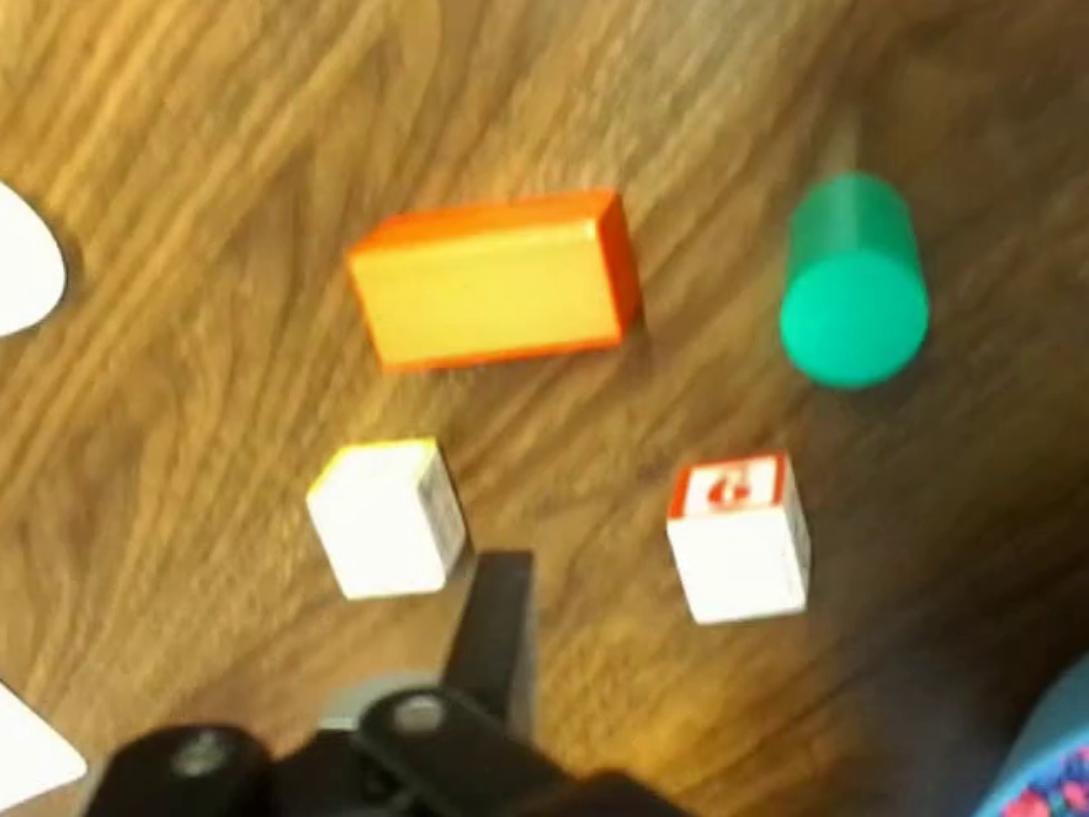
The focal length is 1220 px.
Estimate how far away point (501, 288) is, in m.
0.277
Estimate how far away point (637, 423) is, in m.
0.324
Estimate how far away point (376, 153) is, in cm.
29.7
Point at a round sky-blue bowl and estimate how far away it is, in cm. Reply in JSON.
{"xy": [1088, 696], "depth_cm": 29.9}
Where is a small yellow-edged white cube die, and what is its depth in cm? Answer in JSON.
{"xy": [388, 523], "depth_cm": 31.6}
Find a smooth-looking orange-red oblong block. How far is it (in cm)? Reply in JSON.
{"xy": [489, 290], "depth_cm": 27.8}
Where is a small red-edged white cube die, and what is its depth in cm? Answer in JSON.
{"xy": [739, 553], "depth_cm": 30.3}
